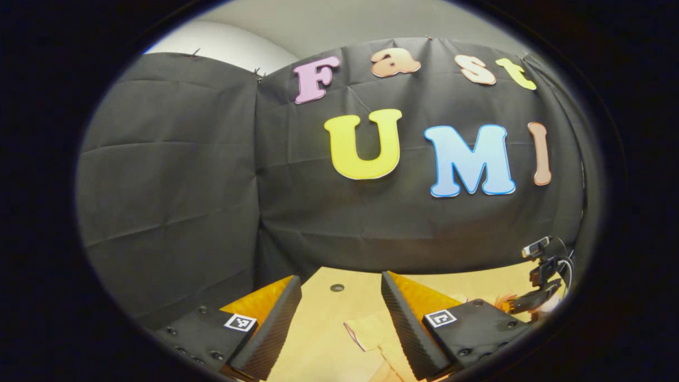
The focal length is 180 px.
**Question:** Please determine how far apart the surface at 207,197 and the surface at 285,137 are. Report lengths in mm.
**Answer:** 559 mm

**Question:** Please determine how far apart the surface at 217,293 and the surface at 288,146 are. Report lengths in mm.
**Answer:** 999 mm

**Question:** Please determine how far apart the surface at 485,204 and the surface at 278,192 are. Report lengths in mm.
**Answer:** 1007 mm

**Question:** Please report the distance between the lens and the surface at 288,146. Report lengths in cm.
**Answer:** 91.1 cm

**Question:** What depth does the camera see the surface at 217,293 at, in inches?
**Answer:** 24.3 in

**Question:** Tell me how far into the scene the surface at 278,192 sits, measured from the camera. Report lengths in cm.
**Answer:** 93.2 cm

